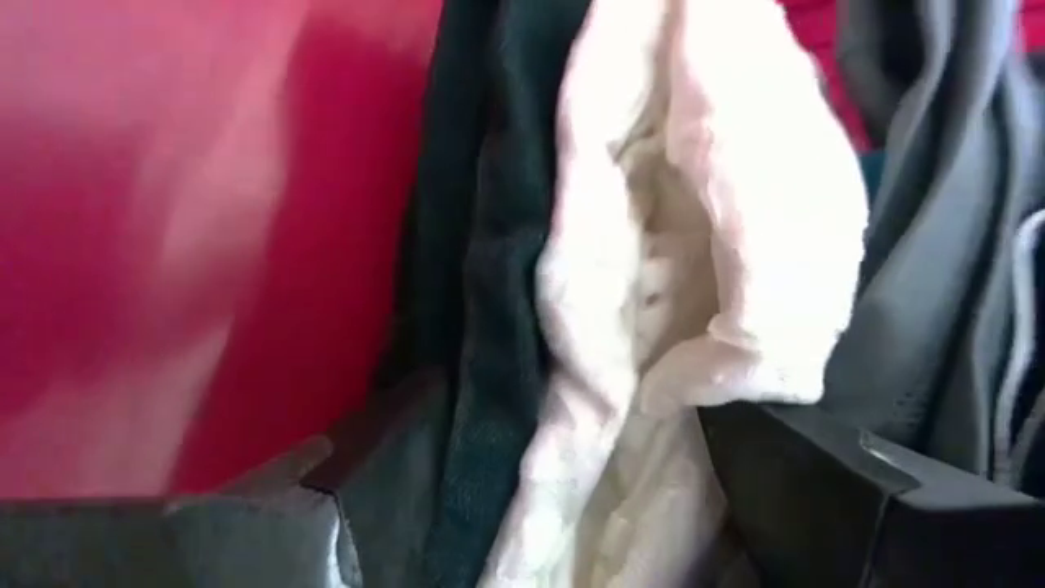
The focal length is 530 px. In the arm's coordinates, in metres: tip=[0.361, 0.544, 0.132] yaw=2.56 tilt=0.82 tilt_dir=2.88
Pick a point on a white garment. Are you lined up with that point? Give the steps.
White garment: pixel (686, 280)
Going straight down, the gripper lands at: (576, 391)
Offset right in the image ≈ 0.010 m
Offset up in the image ≈ 0.023 m
Image right, in the arm's axes = (cos(yaw), sin(yaw)) = (cos(2.56), sin(2.56)) = (-0.836, 0.549)
Image up, in the arm's axes = (-sin(yaw), cos(yaw)) = (-0.549, -0.836)
Move = offset right * image right + offset up * image up = 0.010 * (-0.836, 0.549) + 0.023 * (-0.549, -0.836) = (-0.021, -0.014) m
Target = tip + move = (0.361, 0.544) + (-0.021, -0.014) = (0.340, 0.530) m
Distance to move = sqrt((-0.021)^2 + (-0.014)^2) = 0.025 m
Lined up (within 0.02 m)? 0.025 >= 0.02, so no
